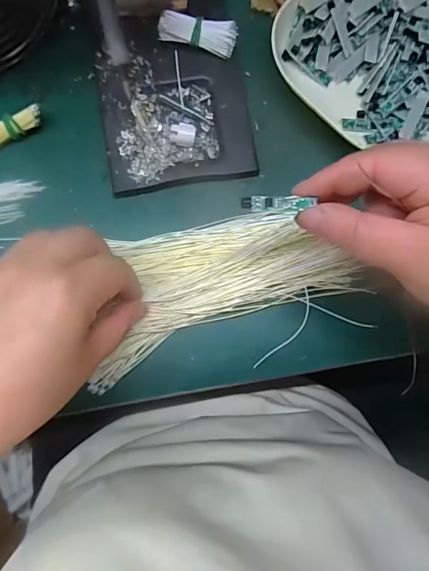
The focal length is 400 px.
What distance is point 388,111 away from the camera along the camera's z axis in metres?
0.27

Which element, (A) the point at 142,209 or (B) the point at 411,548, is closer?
(B) the point at 411,548

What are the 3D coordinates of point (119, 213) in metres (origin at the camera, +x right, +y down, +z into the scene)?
(-0.066, -0.050, 0.278)

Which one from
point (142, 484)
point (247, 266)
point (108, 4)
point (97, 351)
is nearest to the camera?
point (108, 4)

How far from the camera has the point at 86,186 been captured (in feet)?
0.91

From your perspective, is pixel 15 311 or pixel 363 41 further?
pixel 363 41

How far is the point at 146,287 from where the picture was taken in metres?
0.26

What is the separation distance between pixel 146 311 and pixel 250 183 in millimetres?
114

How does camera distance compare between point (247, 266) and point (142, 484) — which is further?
point (247, 266)

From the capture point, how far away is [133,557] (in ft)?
0.61

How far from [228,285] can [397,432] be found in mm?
519

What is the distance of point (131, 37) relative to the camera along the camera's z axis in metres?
0.27

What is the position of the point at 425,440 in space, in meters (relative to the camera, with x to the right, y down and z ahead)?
(0.321, 0.236, 0.612)

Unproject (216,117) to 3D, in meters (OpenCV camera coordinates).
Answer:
(0.001, -0.116, 0.277)

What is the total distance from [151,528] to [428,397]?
554mm

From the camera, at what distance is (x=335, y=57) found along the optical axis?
278 mm

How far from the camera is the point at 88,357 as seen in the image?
7.98 inches

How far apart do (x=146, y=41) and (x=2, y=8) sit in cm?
8.7

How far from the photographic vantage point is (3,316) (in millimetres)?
176

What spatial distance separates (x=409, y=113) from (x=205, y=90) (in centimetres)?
14.0

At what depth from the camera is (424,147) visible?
0.538 feet

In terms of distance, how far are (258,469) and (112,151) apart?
8.61 inches

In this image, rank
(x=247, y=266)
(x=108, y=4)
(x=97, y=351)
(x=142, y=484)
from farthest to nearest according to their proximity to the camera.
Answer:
(x=247, y=266)
(x=142, y=484)
(x=97, y=351)
(x=108, y=4)
